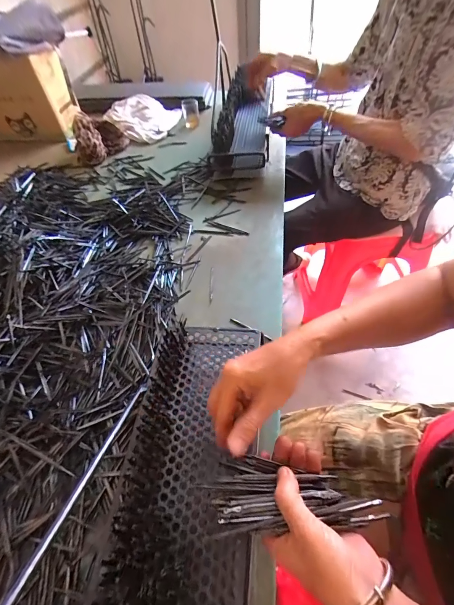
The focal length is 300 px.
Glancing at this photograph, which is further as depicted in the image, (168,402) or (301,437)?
(301,437)

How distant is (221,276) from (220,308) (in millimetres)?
82

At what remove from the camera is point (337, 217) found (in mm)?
844

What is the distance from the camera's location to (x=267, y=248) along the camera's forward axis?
66.7 cm

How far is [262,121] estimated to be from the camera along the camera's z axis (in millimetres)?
796

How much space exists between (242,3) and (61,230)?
150.4 centimetres

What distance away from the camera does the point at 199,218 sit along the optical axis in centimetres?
75.1

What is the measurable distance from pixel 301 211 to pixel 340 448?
0.639 metres

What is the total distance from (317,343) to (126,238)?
0.552 metres

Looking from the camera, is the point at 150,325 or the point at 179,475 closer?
the point at 179,475

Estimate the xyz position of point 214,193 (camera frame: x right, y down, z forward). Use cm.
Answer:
(-3.4, -29.5, 81.6)

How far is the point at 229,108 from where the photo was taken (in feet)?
2.918

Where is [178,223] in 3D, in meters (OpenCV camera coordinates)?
(-0.118, -0.192, 0.735)

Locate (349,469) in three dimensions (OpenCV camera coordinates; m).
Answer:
(0.169, 0.230, 0.416)

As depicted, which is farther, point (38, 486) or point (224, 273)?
point (224, 273)

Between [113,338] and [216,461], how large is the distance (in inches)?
11.90

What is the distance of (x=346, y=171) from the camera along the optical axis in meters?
0.862

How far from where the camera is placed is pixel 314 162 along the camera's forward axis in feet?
3.269

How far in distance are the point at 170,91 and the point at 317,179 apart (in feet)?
2.768

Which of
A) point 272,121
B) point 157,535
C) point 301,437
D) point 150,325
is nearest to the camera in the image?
point 157,535

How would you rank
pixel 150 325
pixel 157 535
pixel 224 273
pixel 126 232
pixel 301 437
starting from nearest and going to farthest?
pixel 157 535 < pixel 301 437 < pixel 150 325 < pixel 224 273 < pixel 126 232

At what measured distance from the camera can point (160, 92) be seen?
1382 millimetres

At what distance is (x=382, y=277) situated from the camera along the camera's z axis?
4.524 ft
